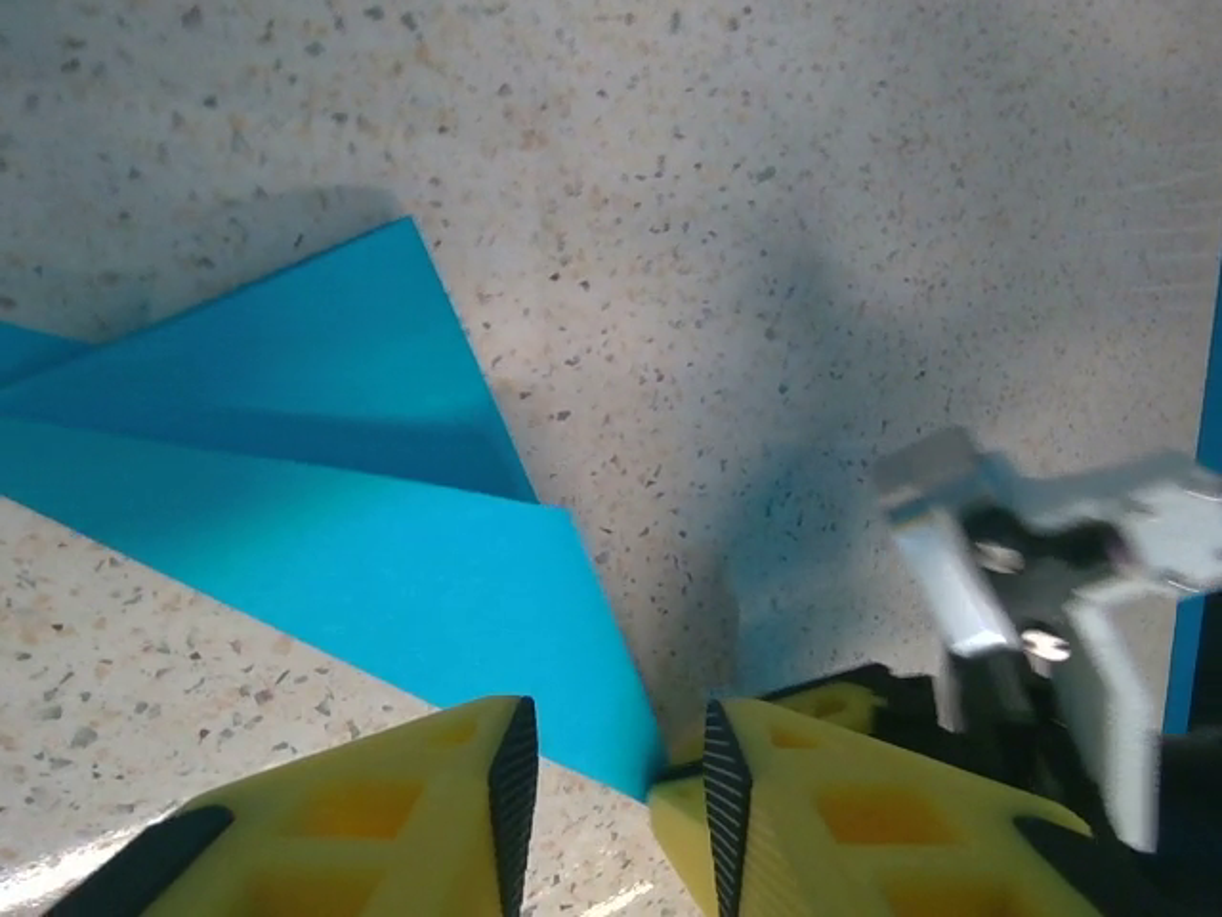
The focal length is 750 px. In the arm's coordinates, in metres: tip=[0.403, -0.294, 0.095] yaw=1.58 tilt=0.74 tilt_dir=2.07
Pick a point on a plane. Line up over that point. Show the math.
Plane: pixel (344, 478)
Spot straight below the gripper: (383, 575)
Error right in the picture ≈ -0.007 m
Error up in the picture ≈ 0.022 m
Picture right, in the arm's axes = (cos(yaw), sin(yaw)) = (cos(1.58), sin(1.58)) = (-0.009, 1.000)
Picture up, in the arm's axes = (-sin(yaw), cos(yaw)) = (-1.000, -0.009)
Move = error right * picture right + error up * picture up = -0.007 * (-0.009, 1.000) + 0.022 * (-1.000, -0.009) = (-0.022, -0.007) m
Goal = tip + move = (0.403, -0.294) + (-0.022, -0.007) = (0.381, -0.301) m
Distance to move = sqrt((-0.022)^2 + (-0.007)^2) = 0.023 m
Already lined up (within 0.02 m)? 0.023 >= 0.02, so no
